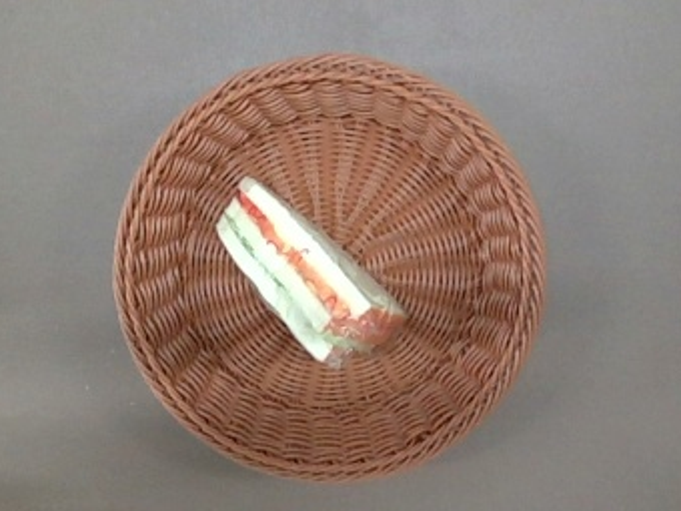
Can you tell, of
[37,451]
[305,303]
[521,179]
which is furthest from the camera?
[37,451]

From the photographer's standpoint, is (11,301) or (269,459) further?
(11,301)

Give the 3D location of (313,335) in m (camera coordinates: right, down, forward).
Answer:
(-0.016, 0.048, 0.462)

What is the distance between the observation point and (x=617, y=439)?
1.956ft

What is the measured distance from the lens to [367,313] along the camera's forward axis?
45.9 centimetres

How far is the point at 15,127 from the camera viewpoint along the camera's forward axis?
22.48 inches

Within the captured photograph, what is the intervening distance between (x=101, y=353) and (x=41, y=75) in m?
0.209

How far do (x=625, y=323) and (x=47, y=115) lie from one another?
1.497 ft

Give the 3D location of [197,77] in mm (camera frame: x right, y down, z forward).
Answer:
(-103, -127, 566)

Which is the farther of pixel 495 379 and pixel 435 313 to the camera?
pixel 435 313

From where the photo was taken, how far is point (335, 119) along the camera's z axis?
1.815 feet

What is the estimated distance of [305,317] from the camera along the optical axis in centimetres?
46.6

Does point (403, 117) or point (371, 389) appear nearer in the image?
point (403, 117)

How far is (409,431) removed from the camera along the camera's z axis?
1.827 ft

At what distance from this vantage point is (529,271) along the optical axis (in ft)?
1.710

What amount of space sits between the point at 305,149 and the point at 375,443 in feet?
0.715

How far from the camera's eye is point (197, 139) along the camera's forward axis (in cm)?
52.4

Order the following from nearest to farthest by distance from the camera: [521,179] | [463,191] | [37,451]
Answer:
[521,179], [463,191], [37,451]

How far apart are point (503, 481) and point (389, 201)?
0.240 meters

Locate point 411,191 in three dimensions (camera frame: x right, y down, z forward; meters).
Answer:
(0.051, -0.045, 0.558)

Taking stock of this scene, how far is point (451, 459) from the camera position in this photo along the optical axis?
1.968 feet

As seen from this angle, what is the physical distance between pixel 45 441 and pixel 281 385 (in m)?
0.194

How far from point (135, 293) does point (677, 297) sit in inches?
15.68
